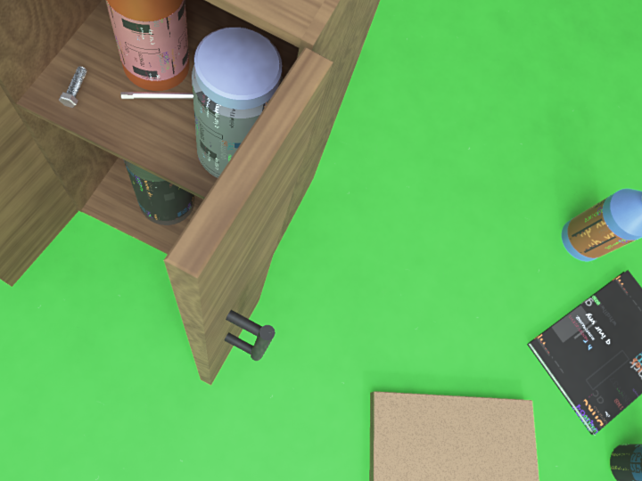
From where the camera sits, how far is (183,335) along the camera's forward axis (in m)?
0.646

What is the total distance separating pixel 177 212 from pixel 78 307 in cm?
15.8

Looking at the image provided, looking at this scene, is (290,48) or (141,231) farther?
(141,231)

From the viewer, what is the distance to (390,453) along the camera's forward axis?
62.3 cm

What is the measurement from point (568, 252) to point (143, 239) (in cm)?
57.7

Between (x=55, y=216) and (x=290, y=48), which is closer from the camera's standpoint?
(x=290, y=48)

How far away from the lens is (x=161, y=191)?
1.923ft

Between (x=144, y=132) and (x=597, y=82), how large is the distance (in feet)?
2.474

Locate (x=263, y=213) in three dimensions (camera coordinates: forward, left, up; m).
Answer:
(0.282, 0.029, 0.014)

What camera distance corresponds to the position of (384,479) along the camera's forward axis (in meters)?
0.612

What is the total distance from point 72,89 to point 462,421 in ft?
1.772

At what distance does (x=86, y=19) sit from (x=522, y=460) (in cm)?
65.8

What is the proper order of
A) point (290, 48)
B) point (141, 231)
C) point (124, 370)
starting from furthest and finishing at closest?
point (141, 231) → point (124, 370) → point (290, 48)

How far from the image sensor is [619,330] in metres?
0.738

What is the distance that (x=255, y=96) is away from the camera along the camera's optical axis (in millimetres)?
353

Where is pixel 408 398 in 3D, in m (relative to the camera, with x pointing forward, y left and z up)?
(0.647, -0.104, -0.187)

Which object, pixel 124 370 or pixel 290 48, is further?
pixel 124 370

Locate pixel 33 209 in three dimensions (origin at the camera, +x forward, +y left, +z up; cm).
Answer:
(57.5, 30.0, 3.2)

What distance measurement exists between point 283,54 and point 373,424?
416 mm

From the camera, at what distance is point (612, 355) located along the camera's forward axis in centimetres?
72.4

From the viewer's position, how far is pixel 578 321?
73.2 centimetres

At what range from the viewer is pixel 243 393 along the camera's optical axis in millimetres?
636

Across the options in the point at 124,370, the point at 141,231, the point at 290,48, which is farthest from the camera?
the point at 141,231
